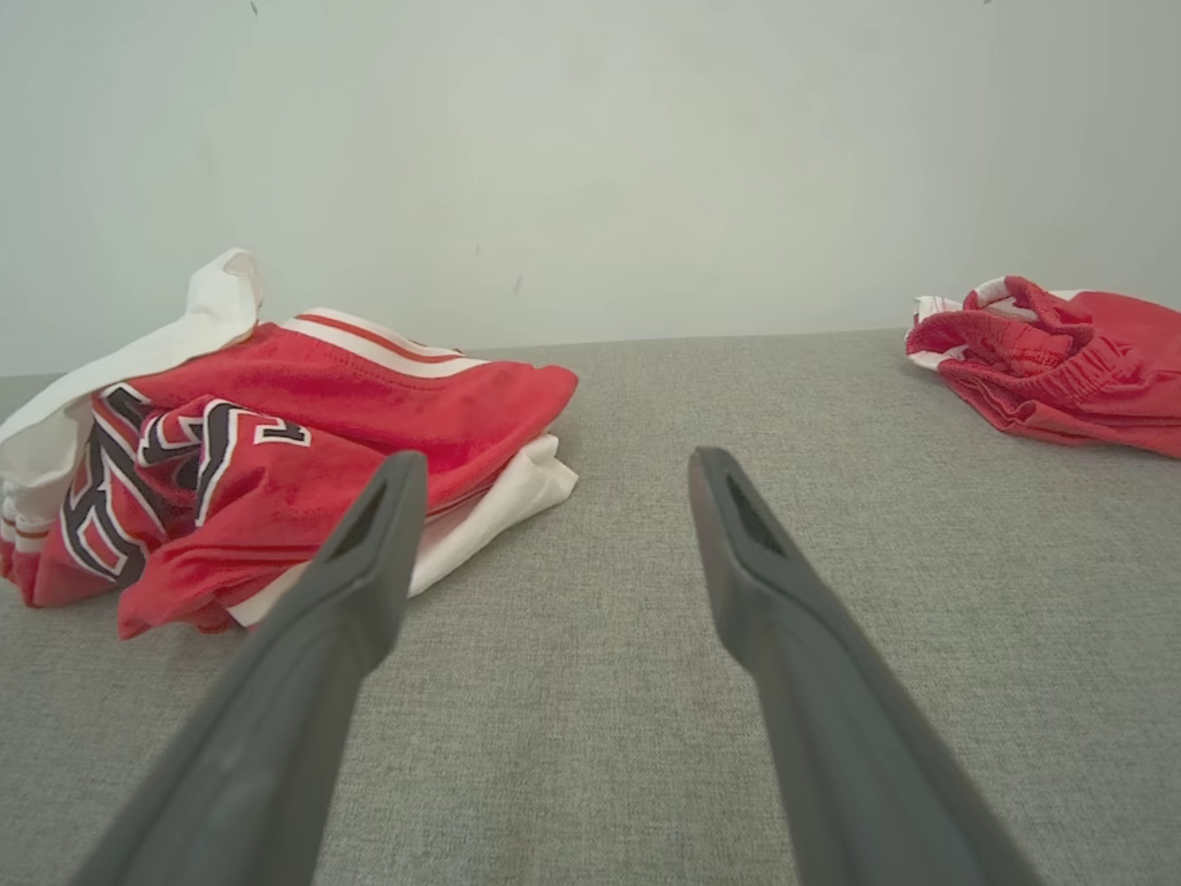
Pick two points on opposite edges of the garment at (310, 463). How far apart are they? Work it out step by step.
Physical span ≈ 19.1 cm
Edge pixels: (4, 505), (545, 431)
Span in the image = sqrt((545 - 4)^2 + (505 - 431)^2) = 546 px
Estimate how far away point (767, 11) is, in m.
0.501
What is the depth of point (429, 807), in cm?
18.1
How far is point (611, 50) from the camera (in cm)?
52.2
